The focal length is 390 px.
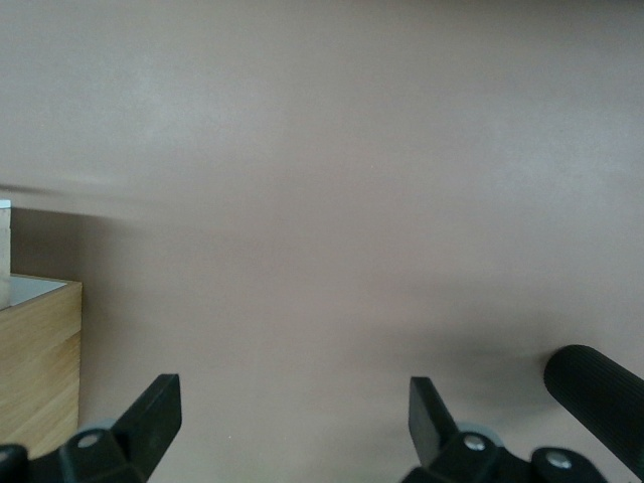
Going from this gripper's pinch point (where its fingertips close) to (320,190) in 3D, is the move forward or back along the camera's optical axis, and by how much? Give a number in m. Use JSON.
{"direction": "forward", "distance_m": 0.379}

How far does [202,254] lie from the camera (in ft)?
1.827

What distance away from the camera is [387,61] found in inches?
20.24

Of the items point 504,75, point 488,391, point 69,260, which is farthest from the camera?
point 488,391

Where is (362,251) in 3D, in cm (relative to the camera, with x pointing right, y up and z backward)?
(5.5, -1.1, -55.8)

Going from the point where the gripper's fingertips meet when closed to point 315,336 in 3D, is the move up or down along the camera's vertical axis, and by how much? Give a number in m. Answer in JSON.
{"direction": "down", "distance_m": 0.079}

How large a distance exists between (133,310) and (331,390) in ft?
1.050

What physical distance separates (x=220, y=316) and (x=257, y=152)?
24.3 cm

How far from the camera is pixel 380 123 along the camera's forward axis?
528 mm

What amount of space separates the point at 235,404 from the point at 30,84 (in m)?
0.534

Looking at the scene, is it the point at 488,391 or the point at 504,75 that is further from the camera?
the point at 488,391

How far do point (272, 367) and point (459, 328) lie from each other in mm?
287

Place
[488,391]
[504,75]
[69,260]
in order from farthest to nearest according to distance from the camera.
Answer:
[488,391], [69,260], [504,75]

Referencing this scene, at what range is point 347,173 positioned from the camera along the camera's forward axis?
0.539 m

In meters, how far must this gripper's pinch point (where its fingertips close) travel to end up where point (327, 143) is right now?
0.417

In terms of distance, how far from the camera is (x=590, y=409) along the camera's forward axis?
1.588 ft

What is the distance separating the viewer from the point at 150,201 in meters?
0.543

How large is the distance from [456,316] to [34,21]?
70.0 centimetres

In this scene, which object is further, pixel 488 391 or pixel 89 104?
pixel 488 391

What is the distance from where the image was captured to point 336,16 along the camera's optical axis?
504 millimetres

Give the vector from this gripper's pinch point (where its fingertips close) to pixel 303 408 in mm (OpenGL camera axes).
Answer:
(-22, -195, -437)

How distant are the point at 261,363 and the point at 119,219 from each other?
0.960ft

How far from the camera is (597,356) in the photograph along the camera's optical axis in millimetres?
541

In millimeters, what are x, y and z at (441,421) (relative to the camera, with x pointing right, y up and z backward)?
(35, -53, -116)

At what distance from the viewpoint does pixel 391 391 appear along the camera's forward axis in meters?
0.597

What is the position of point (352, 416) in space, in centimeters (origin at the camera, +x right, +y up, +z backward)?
(4.4, -26.9, -60.3)

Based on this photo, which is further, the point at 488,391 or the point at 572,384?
the point at 488,391
